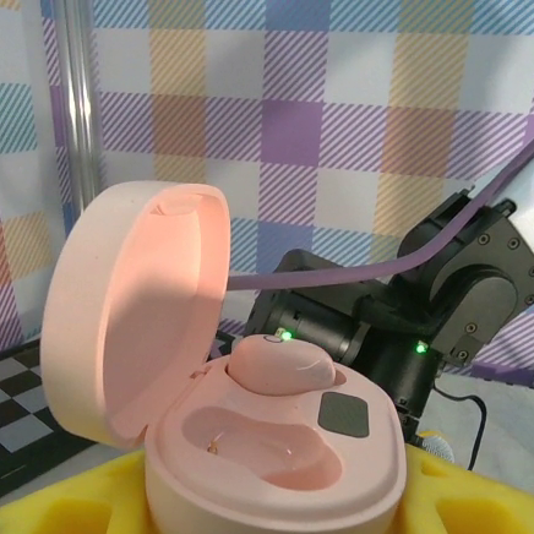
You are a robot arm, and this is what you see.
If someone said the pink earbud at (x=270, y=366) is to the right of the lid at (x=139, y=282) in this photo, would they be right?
yes
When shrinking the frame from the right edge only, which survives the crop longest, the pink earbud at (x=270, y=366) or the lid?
the lid
